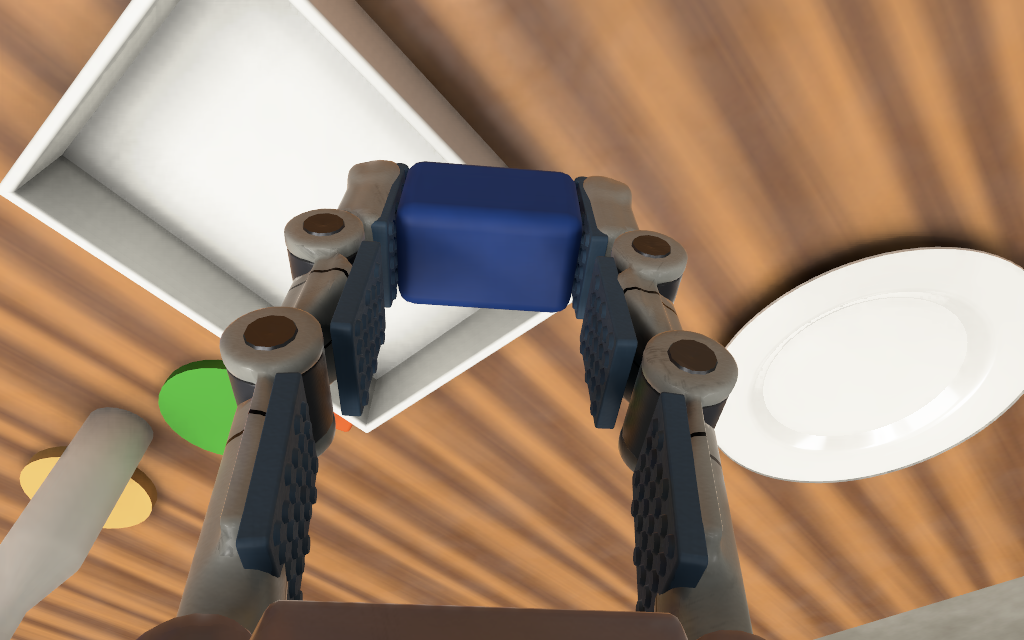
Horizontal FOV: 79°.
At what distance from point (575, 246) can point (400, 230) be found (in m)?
0.04

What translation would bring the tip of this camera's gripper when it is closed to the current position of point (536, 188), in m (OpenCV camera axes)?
(0.011, -0.014, -0.002)

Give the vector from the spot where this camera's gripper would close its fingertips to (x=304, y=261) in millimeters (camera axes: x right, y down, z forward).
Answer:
(-34, 5, -22)

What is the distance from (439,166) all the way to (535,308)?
3.9cm

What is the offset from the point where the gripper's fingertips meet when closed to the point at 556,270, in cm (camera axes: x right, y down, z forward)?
(1.5, 0.5, -0.4)

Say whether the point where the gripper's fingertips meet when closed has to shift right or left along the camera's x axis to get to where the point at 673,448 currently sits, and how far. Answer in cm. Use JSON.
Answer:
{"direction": "right", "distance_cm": 2.7}

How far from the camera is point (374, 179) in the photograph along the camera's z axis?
0.443 ft

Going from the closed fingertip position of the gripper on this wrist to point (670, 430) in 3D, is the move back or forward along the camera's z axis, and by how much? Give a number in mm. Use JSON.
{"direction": "back", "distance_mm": 52}

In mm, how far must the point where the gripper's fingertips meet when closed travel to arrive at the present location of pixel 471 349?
213

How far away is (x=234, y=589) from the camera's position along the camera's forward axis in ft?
0.23

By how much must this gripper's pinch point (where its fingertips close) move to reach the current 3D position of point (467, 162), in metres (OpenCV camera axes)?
(-0.014, -0.054, 0.134)

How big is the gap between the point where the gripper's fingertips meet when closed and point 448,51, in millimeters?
181

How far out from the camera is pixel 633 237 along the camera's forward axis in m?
0.12

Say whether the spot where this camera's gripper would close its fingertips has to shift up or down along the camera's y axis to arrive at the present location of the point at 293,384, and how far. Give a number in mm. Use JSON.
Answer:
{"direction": "down", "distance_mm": 25}

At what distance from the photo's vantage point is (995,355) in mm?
388

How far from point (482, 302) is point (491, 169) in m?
0.03

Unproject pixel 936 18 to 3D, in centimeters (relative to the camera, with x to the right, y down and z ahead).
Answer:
(18.9, -13.4, 27.5)

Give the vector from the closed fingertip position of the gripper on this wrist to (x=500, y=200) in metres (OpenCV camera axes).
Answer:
(0.003, -0.010, -0.007)

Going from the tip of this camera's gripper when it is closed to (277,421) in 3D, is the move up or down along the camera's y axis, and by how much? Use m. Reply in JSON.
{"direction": "down", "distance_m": 0.029}

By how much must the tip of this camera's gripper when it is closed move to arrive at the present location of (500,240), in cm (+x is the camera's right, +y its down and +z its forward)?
(0.3, -0.1, -0.9)
